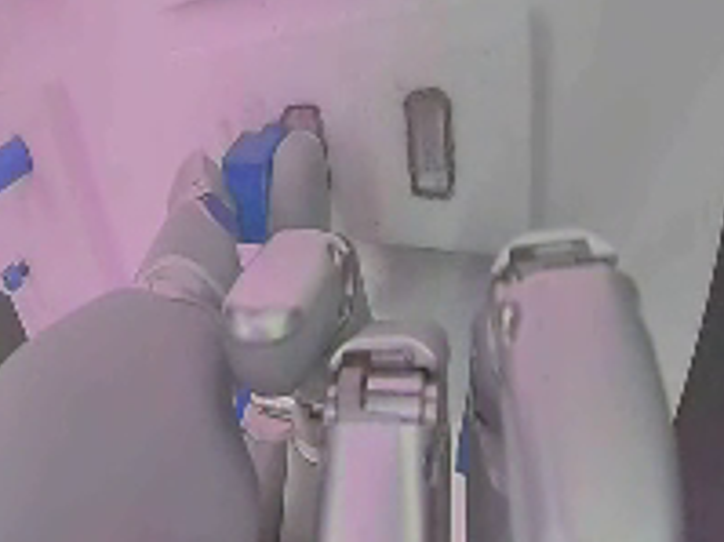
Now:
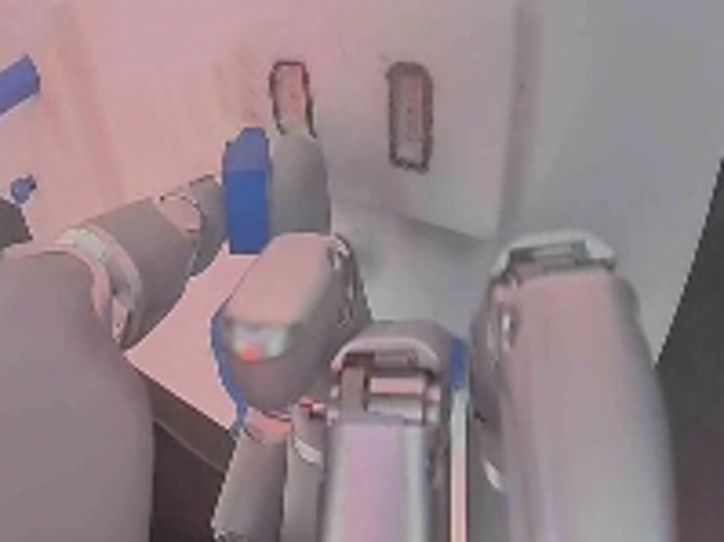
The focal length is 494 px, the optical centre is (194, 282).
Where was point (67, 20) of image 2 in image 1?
[59, 93]
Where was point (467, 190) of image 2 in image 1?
[491, 212]
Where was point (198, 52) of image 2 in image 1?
[201, 110]
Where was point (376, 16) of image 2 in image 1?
[388, 47]
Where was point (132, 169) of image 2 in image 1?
[132, 243]
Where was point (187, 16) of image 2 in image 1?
[188, 74]
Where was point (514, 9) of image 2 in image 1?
[525, 21]
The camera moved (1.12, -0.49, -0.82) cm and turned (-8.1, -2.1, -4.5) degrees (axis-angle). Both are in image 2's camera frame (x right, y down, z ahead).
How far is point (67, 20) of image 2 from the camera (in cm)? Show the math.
Same point in image 1: (59, 93)
Lens distortion: too large to triangulate
Depth ≈ 20.5 cm
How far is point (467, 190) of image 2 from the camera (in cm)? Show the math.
Same point in image 1: (491, 212)
Lens distortion: too large to triangulate
Depth ≈ 11.6 cm
